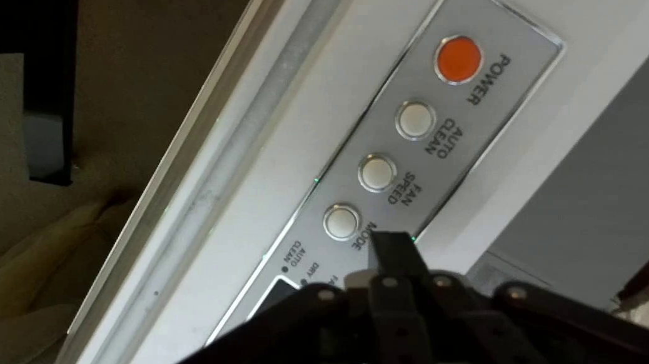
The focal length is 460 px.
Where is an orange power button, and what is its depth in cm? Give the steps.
Position in the image: (457, 59)
Edges: (433, 59), (482, 59)
Size in the image = 482 - 433 = 49 px
Physical size ≈ 1.8 cm
Distance from the camera = focal length × physical size / size in the image = 460 × 1.8 / 49 = 16.9 cm
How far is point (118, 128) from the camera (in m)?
0.996
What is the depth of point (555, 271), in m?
0.242
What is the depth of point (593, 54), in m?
0.164
